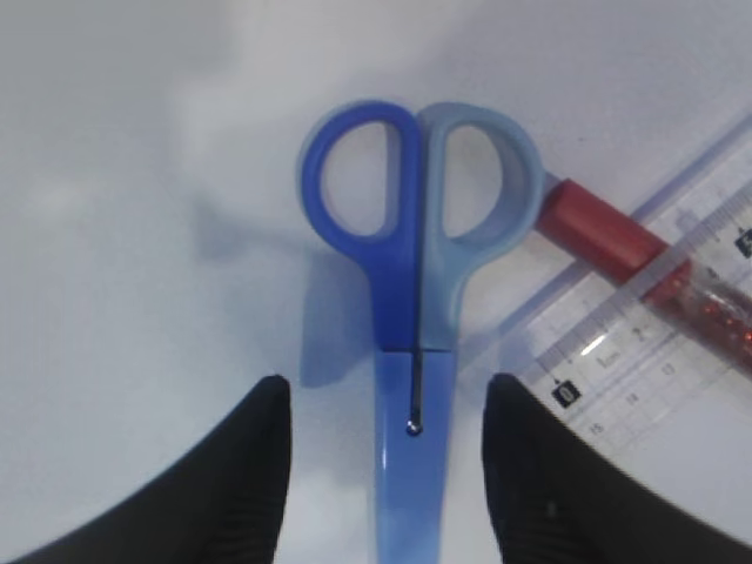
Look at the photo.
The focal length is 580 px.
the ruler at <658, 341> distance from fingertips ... 6.3 cm
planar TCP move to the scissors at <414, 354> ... right by 0.6 cm, up by 0.8 cm
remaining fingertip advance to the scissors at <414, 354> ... 1.1 cm
